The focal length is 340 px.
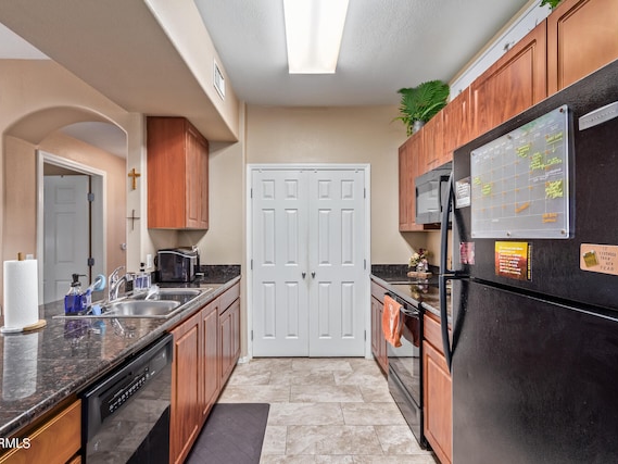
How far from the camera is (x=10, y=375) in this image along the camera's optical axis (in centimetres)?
95

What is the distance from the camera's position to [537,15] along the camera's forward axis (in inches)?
74.7

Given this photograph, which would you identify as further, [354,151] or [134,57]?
[354,151]

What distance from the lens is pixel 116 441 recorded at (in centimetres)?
112

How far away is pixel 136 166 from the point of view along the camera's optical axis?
2657 mm

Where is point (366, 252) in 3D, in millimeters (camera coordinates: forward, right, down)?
(3631, 619, 223)

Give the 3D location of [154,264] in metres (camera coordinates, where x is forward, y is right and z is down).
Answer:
(2.88, -1.34, 0.28)

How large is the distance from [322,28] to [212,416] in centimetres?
284

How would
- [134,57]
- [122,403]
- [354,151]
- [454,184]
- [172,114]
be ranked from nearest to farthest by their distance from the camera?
[122,403] < [454,184] < [134,57] < [172,114] < [354,151]

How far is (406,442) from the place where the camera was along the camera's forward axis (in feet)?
7.06

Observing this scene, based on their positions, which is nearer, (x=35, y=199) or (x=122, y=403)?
(x=122, y=403)

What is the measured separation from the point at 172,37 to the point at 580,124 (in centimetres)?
168

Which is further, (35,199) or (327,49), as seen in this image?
(35,199)

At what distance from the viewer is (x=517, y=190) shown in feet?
3.19

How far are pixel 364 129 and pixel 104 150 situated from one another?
3695 millimetres

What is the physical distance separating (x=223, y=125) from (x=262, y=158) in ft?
2.38

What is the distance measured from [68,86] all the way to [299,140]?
206 cm

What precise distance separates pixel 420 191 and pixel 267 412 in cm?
211

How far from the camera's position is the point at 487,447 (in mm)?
1140

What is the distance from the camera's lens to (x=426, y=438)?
2049 mm

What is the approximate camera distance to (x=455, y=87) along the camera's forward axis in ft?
9.74

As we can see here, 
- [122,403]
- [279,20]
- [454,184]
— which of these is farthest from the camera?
[279,20]

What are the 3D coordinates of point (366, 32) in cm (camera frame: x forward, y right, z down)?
(230, 39, -136)
